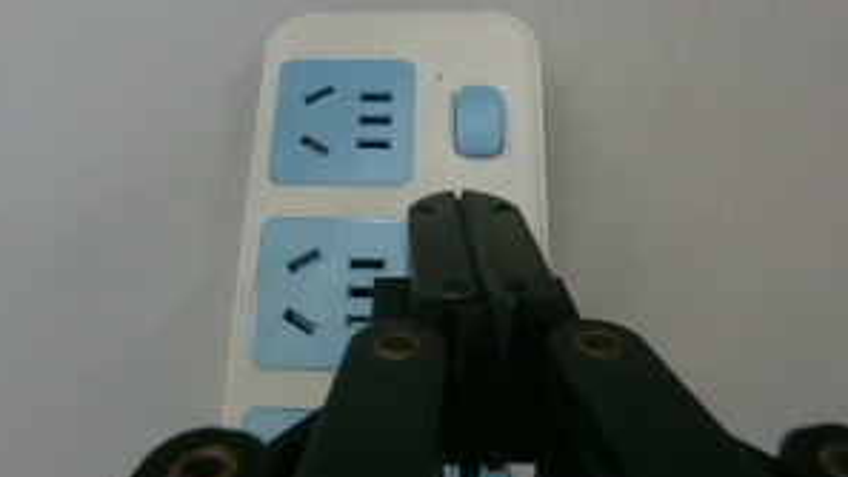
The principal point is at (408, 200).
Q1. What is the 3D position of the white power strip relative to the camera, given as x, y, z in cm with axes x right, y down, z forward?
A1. (-0.2, -2.6, 15.7)

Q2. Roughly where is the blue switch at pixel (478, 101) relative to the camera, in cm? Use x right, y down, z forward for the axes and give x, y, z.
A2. (1.7, -2.5, 15.5)

